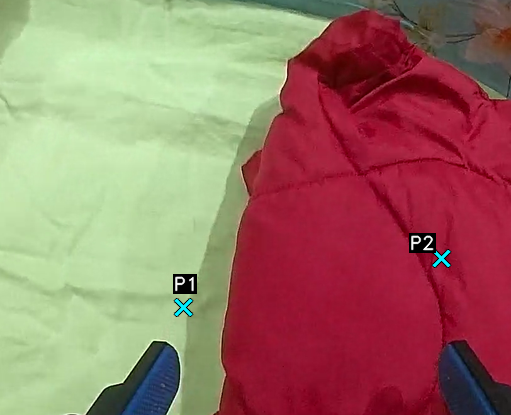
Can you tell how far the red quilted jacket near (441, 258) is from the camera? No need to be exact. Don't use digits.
Six inches.
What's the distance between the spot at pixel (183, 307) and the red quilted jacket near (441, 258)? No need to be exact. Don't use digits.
Five inches.
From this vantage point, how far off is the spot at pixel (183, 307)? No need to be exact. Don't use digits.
Eight inches.
